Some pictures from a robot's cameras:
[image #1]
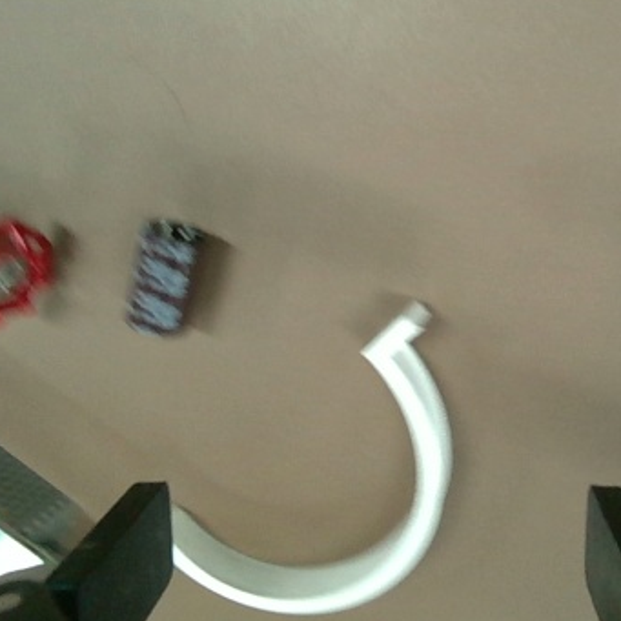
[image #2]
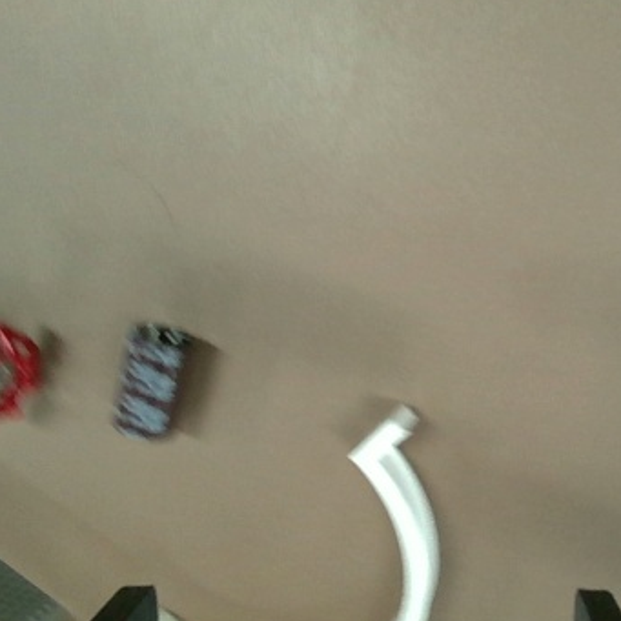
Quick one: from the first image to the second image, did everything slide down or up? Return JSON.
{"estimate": "down"}

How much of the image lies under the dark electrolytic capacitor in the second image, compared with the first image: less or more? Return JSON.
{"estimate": "less"}

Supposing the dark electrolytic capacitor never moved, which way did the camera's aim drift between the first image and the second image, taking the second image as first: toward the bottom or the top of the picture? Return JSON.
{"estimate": "the bottom"}

